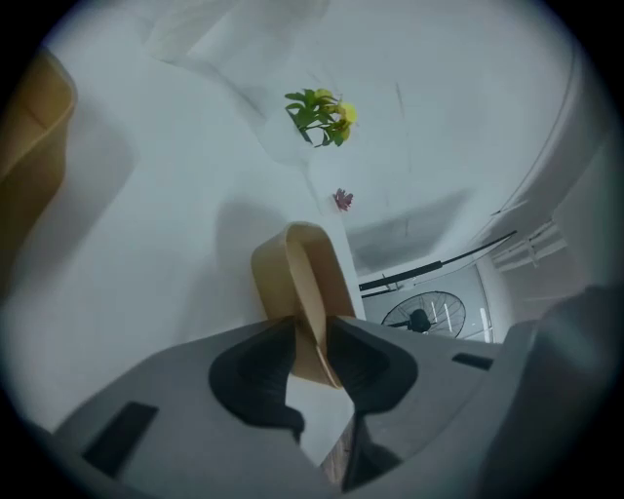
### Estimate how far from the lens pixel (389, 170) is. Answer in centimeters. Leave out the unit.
44.7

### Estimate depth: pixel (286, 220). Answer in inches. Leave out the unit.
8.8

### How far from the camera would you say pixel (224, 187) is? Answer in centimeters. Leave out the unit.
13.7

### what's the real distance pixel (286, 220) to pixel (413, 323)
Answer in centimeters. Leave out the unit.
147.9

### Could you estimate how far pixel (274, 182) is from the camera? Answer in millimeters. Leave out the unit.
229

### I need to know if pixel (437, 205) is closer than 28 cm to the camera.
Nope

